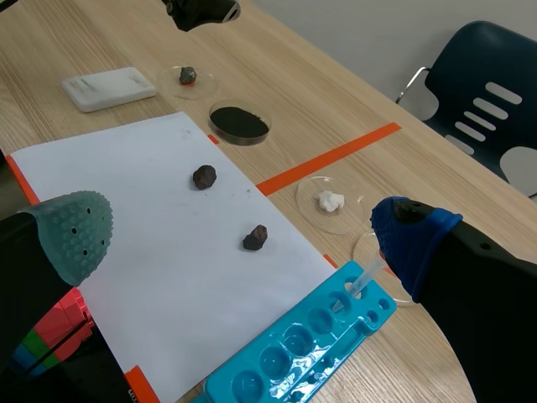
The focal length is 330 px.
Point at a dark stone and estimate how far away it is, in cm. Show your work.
Position in the image: (204, 176)
Edges: (193, 177), (216, 177)
Span in the image = 216 - 193 = 23 px
True span ≈ 2.5 cm
Distance = focal length × true span / span in the image = 330 × 2.5 / 23 = 35.9 cm
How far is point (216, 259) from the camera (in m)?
0.319
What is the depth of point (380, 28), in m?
1.113
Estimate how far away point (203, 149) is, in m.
0.413
